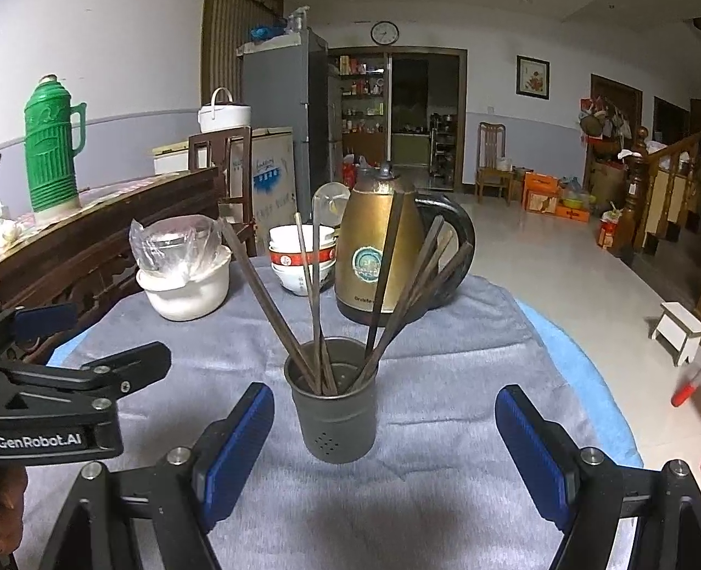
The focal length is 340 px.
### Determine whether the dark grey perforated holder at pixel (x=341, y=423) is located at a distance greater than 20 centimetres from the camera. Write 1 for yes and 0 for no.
1

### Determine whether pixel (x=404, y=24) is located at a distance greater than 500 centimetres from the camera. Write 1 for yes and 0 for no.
0

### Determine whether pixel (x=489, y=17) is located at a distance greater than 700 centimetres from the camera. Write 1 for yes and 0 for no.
0

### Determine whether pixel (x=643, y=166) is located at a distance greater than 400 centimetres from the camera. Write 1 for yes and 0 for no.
0

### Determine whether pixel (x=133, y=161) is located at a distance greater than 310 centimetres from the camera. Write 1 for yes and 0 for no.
0

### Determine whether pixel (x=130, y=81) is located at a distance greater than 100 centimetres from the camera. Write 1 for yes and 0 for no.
1

